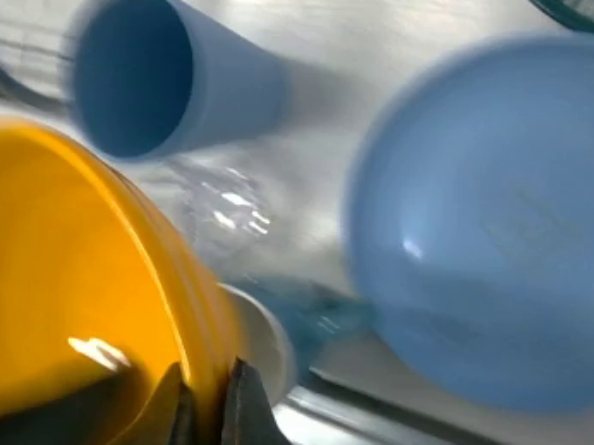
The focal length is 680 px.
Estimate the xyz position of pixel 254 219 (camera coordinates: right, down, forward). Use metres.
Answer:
(-0.029, -0.002, 0.461)

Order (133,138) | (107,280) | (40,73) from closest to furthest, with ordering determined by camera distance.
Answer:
(107,280)
(133,138)
(40,73)

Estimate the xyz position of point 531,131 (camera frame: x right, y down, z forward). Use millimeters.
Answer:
(126, -48, 382)

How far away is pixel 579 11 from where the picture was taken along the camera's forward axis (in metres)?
0.36

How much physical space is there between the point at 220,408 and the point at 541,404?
1.012 ft

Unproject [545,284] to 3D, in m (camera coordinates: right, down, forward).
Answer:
(0.138, 0.035, 0.386)

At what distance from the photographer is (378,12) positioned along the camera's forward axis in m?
0.42

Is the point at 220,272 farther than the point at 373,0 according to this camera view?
Yes

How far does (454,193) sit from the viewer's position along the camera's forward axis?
1.318 feet

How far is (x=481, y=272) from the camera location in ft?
1.31

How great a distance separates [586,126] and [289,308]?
181mm

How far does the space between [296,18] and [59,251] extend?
11.59 inches

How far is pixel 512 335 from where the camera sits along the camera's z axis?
393 mm

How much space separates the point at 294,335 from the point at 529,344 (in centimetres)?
13.9

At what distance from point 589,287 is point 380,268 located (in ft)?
0.38

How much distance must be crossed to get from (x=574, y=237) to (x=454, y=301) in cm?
7.4

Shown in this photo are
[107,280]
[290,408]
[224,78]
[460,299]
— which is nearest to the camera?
[107,280]

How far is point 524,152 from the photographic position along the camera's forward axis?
384mm

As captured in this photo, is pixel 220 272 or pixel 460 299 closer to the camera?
pixel 460 299

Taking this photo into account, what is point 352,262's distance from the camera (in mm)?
408

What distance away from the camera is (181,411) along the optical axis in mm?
106

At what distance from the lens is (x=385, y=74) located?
1.368 ft

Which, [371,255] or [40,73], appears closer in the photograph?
[371,255]
